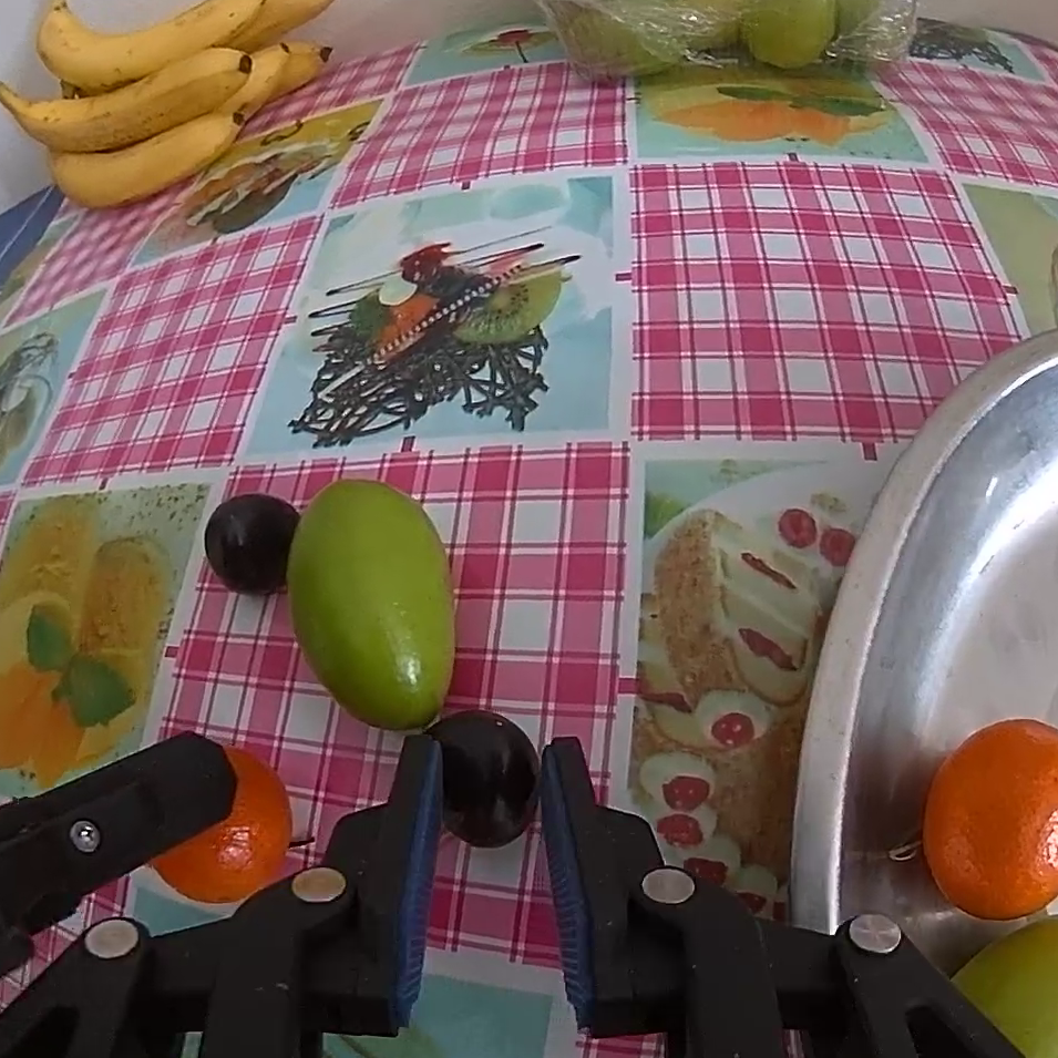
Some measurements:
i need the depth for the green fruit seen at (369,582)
about 14 cm
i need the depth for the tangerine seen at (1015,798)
about 8 cm
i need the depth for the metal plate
about 12 cm
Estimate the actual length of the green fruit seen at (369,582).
about 5 cm
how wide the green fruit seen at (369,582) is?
about 4 cm
